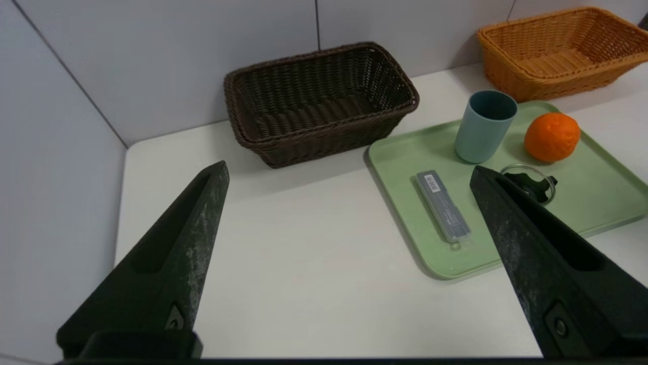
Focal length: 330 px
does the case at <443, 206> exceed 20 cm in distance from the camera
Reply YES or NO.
YES.
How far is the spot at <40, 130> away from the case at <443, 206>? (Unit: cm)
Approx. 55.6 cm.
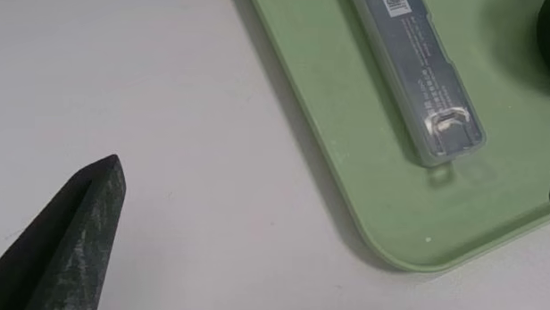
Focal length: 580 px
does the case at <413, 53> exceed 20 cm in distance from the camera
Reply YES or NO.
YES.
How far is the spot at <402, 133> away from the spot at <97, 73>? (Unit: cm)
Approx. 16.0 cm.
